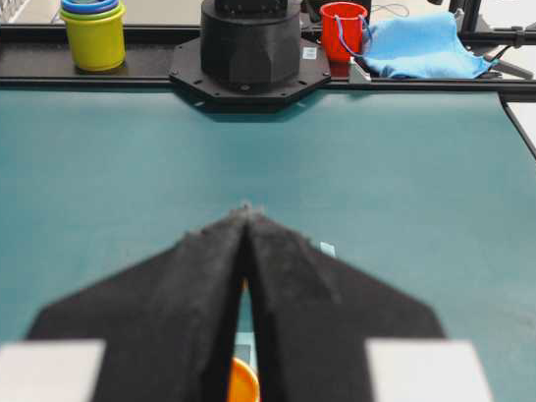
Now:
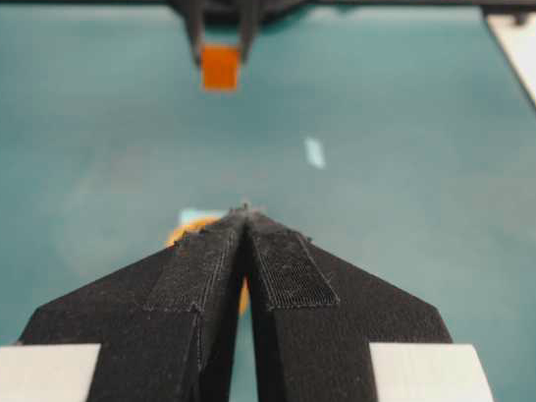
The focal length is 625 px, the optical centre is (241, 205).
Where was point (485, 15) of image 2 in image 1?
[503, 101]
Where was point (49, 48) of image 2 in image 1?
[47, 136]
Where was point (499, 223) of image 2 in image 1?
out of view
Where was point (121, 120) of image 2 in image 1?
[119, 218]
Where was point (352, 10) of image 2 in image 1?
[365, 96]
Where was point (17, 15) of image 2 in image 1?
[15, 99]
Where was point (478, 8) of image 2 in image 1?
[496, 93]
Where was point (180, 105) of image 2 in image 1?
[183, 201]
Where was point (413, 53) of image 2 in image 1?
[431, 143]
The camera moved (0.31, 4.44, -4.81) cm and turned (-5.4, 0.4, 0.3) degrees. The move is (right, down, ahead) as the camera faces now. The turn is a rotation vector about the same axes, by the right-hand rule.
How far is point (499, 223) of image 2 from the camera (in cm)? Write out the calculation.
Same point in image 1: out of view, so can't triangulate
Estimated depth ≈ 52.1 cm
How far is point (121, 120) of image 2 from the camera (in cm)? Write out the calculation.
Same point in image 1: (119, 218)
Lens distortion: small
Corrected for the turn = (119, 218) rotated by (5.4, -0.4, -0.3) degrees = (114, 160)
Shift in y = 160 - 120 = 40 px
Pixels from centre = 160 - 205 = -45 px
Depth = (focal length · move down - pixels from centre · move ahead) / shift = (625 · 4.44 - (-45) · (-4.81)) / 40 = (2775 - 216.45) / 40 = 2558.55 / 40 = 64.0 cm
